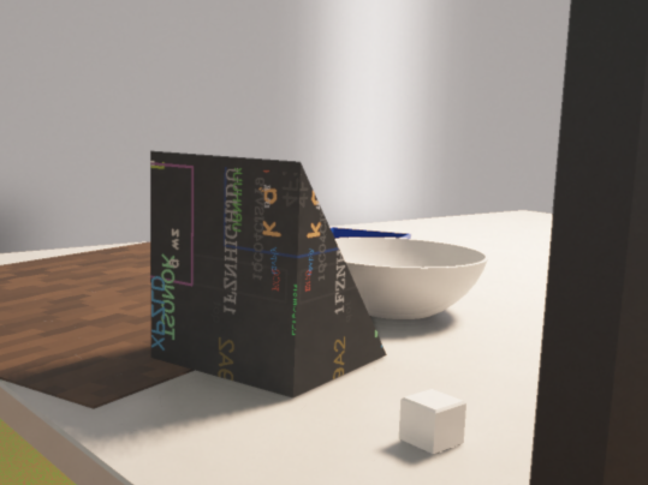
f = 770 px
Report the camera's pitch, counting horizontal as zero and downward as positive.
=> Approximately 9°.
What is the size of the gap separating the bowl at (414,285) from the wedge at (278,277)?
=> Approximately 7.3 cm.
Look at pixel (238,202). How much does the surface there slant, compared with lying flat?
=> Approximately 90°.
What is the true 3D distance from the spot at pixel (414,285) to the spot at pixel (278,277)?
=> Approximately 21.2 cm.
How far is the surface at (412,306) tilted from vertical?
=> Approximately 46°.
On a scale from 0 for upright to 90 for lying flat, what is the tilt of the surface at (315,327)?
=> Approximately 0°.
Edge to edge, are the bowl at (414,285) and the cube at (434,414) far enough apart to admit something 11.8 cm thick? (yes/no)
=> Yes.
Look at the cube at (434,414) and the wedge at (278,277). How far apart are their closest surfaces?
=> Approximately 9.0 cm.
